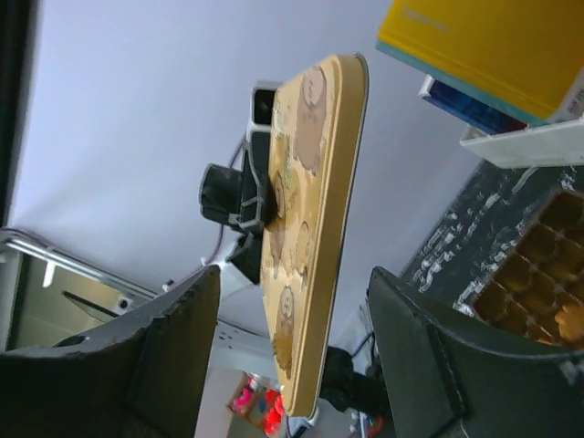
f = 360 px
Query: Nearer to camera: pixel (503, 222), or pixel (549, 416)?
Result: Pixel (549, 416).
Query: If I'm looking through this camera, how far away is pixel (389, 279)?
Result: 11.7 centimetres.
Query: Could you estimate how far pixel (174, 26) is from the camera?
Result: 69.8 centimetres.
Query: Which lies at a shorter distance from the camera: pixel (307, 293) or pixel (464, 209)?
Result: Pixel (307, 293).
